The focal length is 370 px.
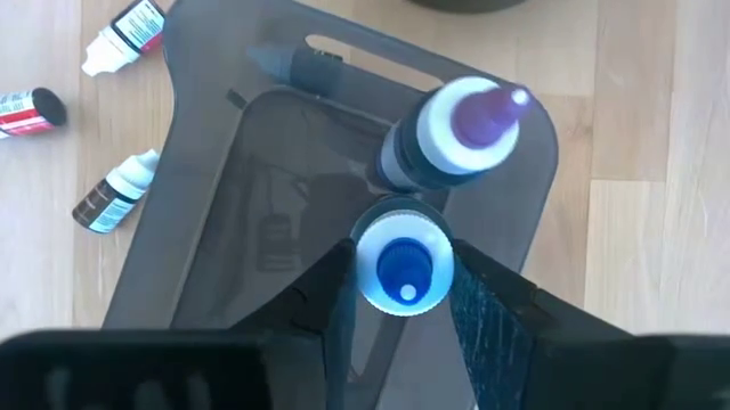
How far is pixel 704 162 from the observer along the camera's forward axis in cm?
21.2

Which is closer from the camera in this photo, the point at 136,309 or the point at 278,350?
the point at 278,350

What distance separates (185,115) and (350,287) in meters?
0.151

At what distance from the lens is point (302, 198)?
0.198 meters

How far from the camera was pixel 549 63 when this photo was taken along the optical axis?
20.7cm

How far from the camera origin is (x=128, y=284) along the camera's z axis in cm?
19.3

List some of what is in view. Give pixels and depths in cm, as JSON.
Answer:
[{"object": "blue-tipped bottle", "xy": [402, 264], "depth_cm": 9.1}]

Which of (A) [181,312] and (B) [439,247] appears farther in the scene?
(A) [181,312]

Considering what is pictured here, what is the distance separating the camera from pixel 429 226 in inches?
3.70

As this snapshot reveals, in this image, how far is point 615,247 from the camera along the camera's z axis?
211 millimetres

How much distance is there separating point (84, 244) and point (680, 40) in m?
0.344

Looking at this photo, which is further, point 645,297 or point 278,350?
point 645,297

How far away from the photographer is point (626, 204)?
211mm

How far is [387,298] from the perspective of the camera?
93 millimetres

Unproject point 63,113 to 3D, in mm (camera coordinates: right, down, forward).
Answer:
(-153, -46, 188)

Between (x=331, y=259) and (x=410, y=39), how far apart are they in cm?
15.3

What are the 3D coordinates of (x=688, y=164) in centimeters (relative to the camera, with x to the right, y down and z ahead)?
(18.5, -2.3, 21.1)

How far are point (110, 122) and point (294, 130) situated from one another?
0.095m
